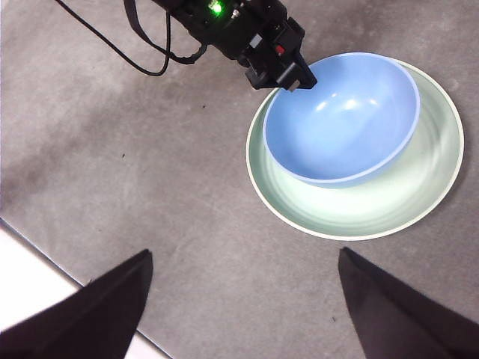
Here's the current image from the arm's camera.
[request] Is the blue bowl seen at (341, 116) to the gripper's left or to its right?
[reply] Easy: right.
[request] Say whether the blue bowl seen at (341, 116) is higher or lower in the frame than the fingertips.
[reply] The blue bowl seen at (341, 116) is higher in the frame.
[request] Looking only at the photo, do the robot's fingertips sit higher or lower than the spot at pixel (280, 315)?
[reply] In the photo, the robot's fingertips appear higher than the spot at pixel (280, 315).
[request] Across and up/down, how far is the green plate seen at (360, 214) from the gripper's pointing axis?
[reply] Move the gripper 10.7 centimeters to the right and 7.4 centimeters down.
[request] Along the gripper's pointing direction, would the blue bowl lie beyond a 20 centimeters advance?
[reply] Yes.
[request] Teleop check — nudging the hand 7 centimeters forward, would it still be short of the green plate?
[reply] Yes.
